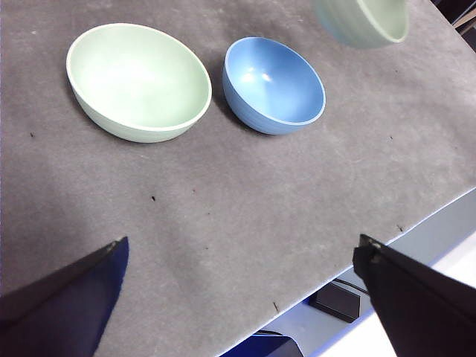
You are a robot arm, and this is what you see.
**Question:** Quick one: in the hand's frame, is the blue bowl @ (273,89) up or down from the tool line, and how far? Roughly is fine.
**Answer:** up: 24 mm

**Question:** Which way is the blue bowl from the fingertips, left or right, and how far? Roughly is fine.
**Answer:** right: 41 mm

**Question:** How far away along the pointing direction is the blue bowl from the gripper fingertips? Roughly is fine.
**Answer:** roughly 368 mm

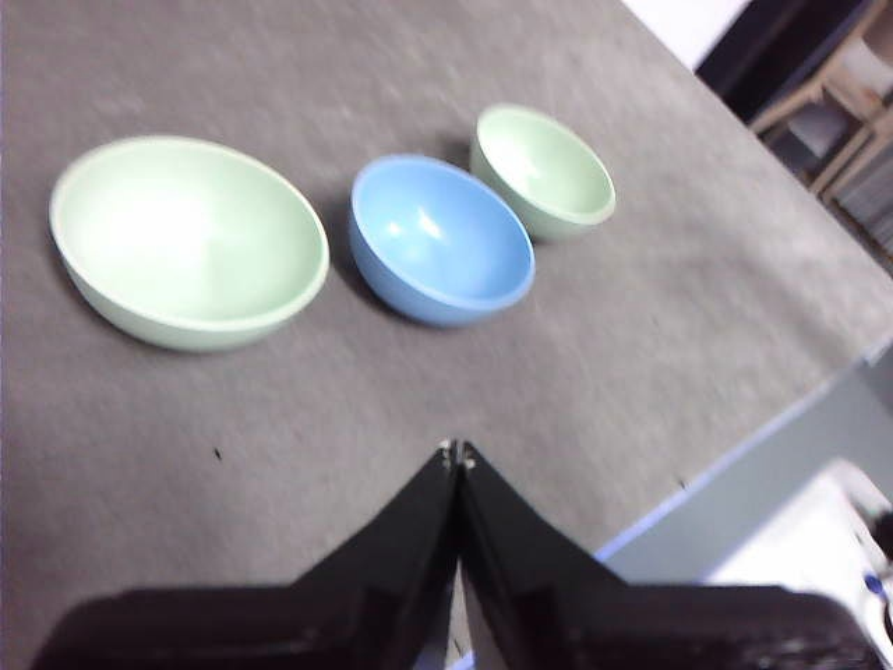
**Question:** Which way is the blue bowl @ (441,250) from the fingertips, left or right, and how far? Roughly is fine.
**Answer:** left: 12 mm

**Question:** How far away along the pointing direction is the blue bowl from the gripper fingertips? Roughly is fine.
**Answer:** roughly 366 mm

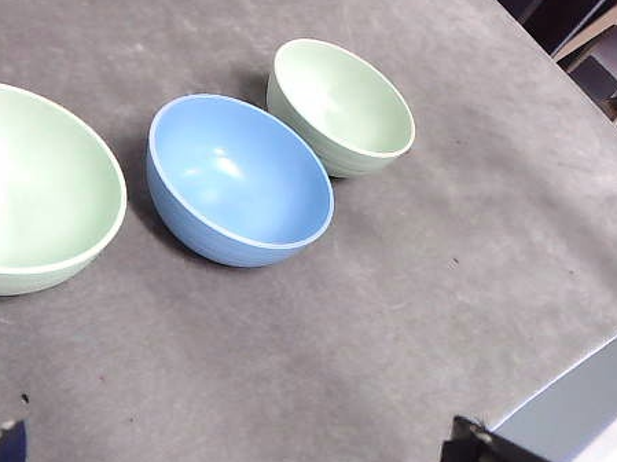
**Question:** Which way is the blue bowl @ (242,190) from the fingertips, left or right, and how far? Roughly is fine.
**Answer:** right: 3 mm

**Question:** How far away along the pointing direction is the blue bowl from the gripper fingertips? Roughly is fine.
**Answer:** roughly 368 mm

